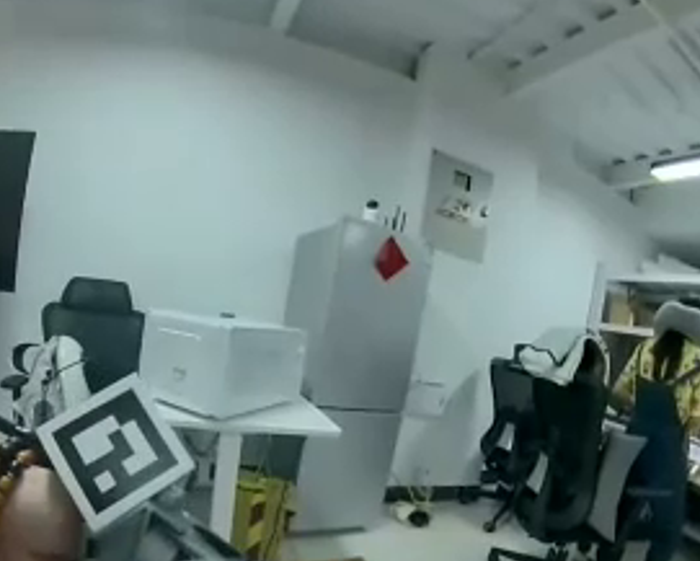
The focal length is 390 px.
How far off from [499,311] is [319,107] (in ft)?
4.713

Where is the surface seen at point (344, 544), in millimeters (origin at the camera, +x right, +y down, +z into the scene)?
(-2, 982, 1278)

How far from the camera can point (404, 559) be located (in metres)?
1.204

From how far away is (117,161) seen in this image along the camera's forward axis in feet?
5.272

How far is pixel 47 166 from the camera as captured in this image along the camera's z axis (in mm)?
1474

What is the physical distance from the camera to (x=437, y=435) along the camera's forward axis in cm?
196.1

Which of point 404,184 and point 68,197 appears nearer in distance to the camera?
point 68,197

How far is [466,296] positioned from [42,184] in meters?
2.107

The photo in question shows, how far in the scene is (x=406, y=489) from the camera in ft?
5.635

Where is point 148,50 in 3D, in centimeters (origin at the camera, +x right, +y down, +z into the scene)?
(-91.5, -114.6, 170.1)

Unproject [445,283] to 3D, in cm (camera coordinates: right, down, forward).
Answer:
(49.5, 0.6, 207.1)

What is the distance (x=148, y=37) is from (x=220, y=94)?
47.1 centimetres

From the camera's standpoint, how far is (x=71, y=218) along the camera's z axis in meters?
1.500

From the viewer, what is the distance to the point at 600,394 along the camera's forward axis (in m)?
1.073

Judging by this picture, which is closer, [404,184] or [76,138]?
[76,138]

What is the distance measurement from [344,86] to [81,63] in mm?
1278

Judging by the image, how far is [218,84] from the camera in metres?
1.820

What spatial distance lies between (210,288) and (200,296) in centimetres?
5.7

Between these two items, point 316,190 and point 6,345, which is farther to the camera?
point 316,190

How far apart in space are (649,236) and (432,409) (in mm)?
2362

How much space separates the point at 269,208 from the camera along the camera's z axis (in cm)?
181.6
